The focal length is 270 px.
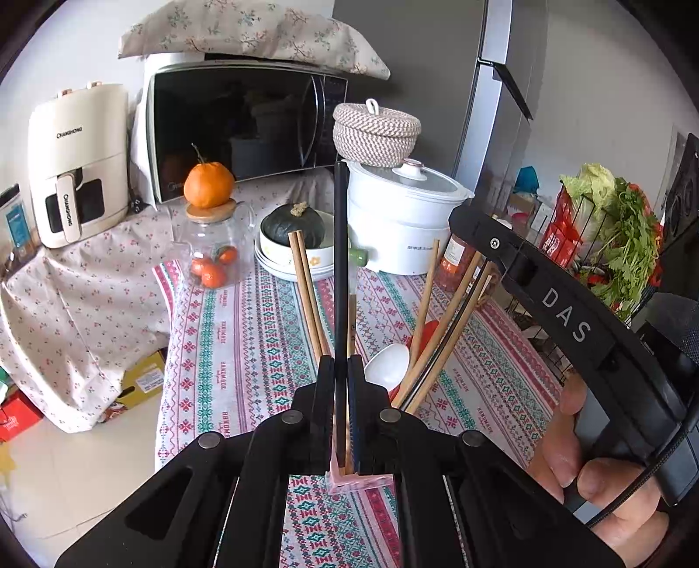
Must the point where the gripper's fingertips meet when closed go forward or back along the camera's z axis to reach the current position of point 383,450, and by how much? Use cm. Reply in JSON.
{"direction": "back", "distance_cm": 6.5}

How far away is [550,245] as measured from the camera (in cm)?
46.4

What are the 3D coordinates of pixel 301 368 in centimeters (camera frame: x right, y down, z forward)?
(-5.1, 9.5, 33.4)

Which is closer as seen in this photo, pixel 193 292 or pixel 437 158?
pixel 193 292

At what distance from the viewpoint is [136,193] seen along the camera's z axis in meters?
0.415

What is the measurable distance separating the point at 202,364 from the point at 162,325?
0.347 m

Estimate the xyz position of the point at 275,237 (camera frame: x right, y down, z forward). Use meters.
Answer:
(-0.107, -0.092, 0.418)

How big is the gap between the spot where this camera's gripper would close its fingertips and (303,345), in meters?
0.240

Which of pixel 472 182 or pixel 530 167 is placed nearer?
pixel 472 182

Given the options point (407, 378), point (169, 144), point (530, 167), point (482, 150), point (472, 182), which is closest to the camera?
point (407, 378)

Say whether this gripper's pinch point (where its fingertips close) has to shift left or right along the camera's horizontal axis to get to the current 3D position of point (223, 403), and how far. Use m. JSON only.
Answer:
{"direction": "left", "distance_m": 0.136}

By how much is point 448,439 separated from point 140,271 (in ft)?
1.973

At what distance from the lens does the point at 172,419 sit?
24.3cm

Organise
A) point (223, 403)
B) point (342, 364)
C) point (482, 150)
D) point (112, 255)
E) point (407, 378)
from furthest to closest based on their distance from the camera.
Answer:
1. point (482, 150)
2. point (112, 255)
3. point (223, 403)
4. point (407, 378)
5. point (342, 364)

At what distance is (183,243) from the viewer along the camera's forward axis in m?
0.359

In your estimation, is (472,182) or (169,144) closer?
(169,144)

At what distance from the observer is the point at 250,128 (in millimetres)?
444

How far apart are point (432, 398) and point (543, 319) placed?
0.300 m

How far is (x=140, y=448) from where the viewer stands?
1.389 feet

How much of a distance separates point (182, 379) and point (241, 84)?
50.5 cm

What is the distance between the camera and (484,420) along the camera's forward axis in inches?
11.64

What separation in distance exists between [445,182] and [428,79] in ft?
1.201

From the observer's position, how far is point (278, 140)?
20.06 inches

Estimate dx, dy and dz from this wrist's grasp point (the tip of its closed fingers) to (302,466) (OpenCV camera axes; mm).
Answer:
(-11, 13, -67)

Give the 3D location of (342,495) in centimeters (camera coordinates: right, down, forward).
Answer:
(0.1, 20.4, 21.8)

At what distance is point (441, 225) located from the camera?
1.444 feet

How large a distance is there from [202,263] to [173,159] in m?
0.202
